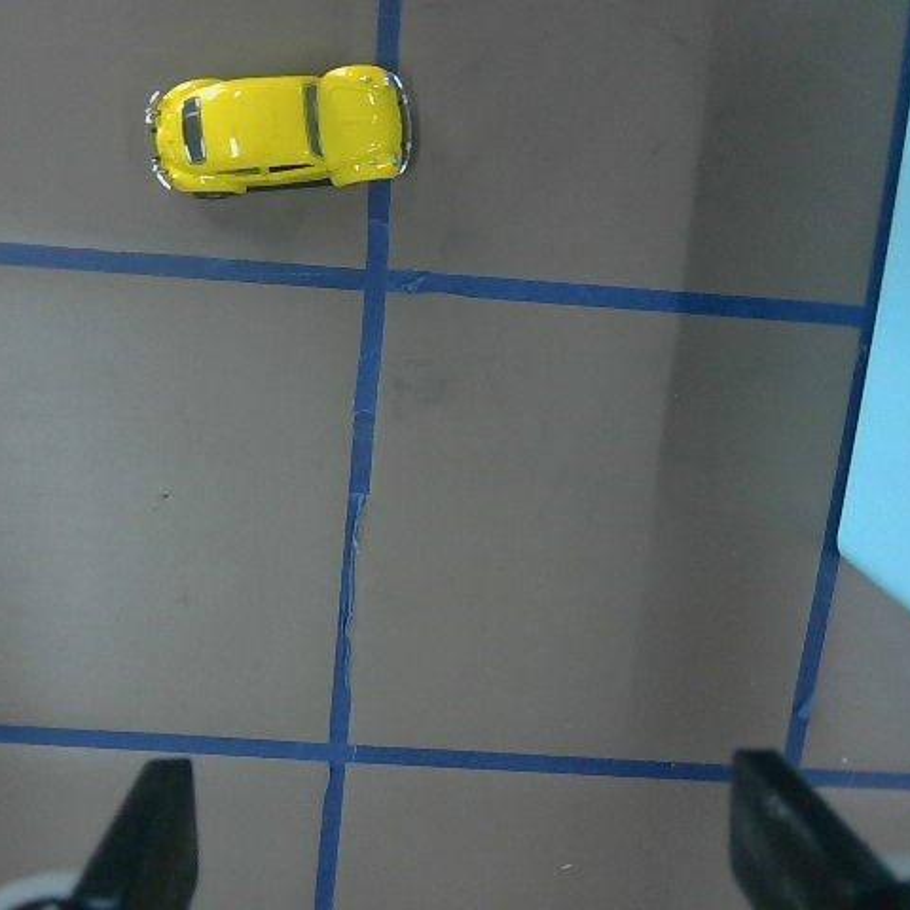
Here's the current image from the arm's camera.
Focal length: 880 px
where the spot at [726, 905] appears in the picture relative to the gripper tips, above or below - Below
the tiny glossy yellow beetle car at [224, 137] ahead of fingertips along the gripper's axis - 8.6 in
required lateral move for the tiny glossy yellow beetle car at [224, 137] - Left
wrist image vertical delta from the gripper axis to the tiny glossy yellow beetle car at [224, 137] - Up 6.7 in
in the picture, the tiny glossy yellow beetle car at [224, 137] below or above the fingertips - Above
